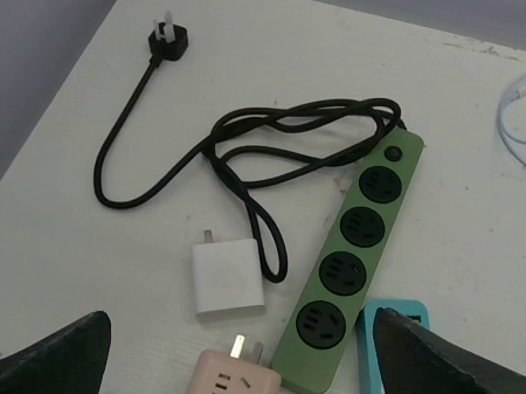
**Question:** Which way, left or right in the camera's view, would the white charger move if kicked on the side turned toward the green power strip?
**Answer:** left

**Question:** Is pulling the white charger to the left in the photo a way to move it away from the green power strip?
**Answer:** yes

